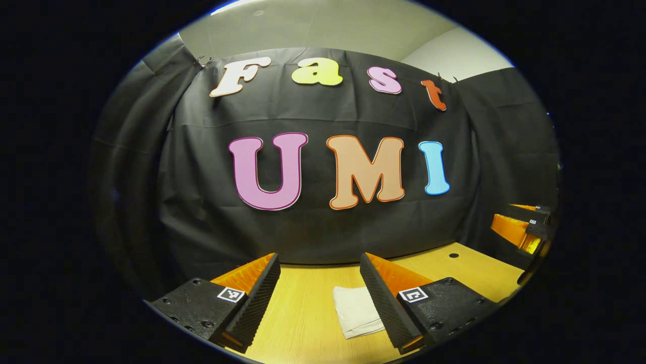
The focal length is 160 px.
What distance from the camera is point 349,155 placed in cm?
59.7

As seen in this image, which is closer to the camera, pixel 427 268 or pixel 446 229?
pixel 427 268

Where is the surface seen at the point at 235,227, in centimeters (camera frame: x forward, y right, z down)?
(58.7, -36.8, 20.0)

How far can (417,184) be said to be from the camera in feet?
2.168

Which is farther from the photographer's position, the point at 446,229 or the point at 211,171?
the point at 446,229

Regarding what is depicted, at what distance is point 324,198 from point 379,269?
511 millimetres

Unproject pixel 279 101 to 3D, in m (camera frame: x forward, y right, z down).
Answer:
(0.565, -0.178, -0.392)

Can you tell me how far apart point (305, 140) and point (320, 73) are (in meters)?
0.393

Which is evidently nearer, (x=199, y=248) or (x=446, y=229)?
(x=199, y=248)

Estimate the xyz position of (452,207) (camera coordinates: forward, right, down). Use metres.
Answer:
(0.666, 0.699, 0.131)

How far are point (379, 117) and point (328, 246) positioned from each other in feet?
2.178

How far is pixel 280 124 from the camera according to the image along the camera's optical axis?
0.563 m

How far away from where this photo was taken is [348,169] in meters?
0.604

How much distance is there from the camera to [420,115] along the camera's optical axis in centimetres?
63.6

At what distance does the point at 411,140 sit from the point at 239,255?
100.1 centimetres

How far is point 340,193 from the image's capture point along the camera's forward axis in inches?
24.07

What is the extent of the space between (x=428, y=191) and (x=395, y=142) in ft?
1.022

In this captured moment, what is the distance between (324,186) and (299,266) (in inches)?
17.06

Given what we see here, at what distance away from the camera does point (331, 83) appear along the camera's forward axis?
57.4cm

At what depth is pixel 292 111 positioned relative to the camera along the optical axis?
0.566 metres

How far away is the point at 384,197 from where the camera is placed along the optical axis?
0.643 meters
